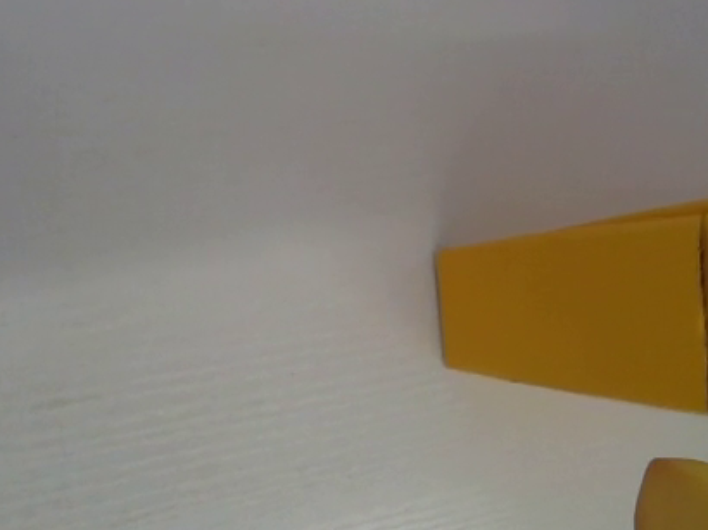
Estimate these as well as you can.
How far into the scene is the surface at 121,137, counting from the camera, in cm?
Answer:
19.5 centimetres.
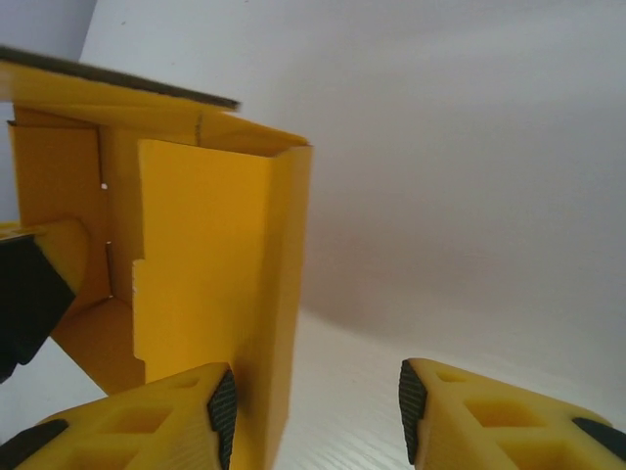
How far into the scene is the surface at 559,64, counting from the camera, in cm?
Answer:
15.0 centimetres.
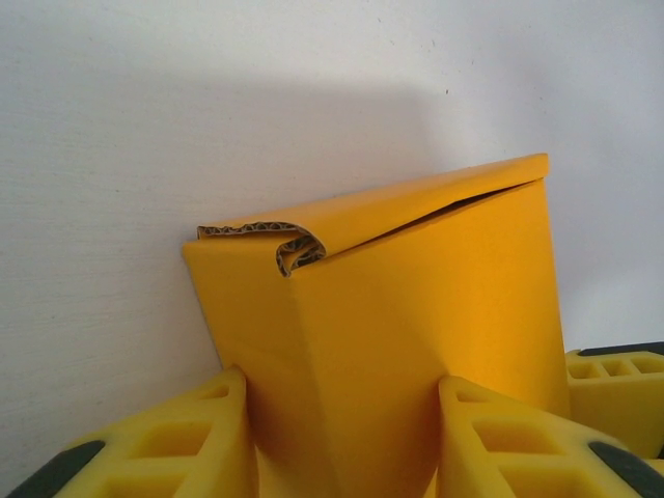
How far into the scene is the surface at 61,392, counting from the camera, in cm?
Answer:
7.5 centimetres.
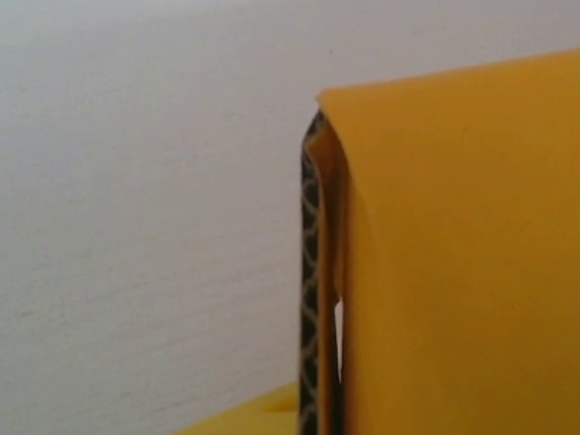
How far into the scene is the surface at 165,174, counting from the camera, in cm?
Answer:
14.6 centimetres.
